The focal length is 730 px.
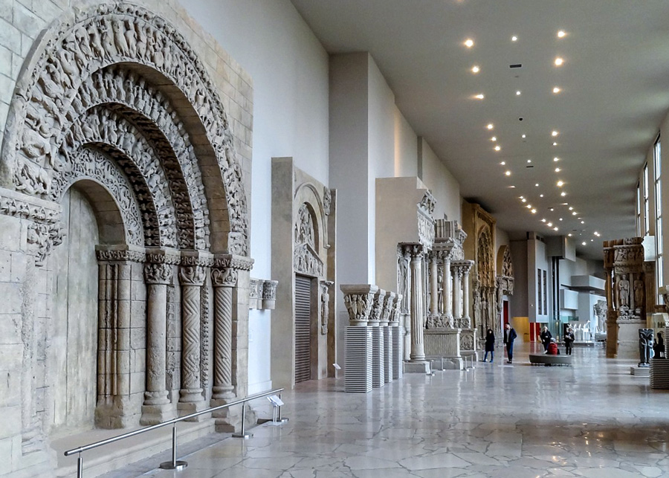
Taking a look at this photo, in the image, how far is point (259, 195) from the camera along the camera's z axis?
14484 mm

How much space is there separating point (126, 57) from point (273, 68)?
7.43 metres

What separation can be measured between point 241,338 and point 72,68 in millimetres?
4990

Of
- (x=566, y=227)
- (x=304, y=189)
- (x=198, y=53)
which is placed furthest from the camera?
(x=566, y=227)

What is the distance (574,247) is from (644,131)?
1436 inches

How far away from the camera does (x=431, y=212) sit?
2261 centimetres

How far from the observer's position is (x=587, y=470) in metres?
7.34

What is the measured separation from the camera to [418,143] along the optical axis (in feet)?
90.9

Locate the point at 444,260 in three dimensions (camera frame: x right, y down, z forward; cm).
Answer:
(379, 74, 2509)

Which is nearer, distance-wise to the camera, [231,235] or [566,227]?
[231,235]

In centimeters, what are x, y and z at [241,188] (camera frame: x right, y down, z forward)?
(-137, -75, 1080)

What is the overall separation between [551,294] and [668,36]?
41753 millimetres

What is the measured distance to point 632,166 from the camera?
32219mm

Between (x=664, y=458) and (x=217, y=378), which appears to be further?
(x=217, y=378)

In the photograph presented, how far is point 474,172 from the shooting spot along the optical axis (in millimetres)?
34000

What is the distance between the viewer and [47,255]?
257 inches

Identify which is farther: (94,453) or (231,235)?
(231,235)

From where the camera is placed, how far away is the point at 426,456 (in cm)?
809

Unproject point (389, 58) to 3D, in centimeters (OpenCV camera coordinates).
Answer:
(151, -493, 1992)

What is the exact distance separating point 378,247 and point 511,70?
6.23 meters

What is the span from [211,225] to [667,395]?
999 cm

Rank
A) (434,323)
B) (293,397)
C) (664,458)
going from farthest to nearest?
(434,323) > (293,397) > (664,458)

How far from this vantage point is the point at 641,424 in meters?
10.6
